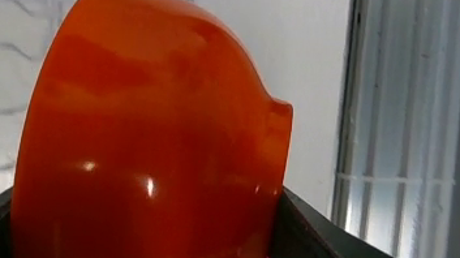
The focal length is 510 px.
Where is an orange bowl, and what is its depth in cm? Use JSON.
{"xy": [153, 157], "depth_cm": 11.3}
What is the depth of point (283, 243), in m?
0.123
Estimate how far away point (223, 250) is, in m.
0.131
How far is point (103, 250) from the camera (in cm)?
11.6
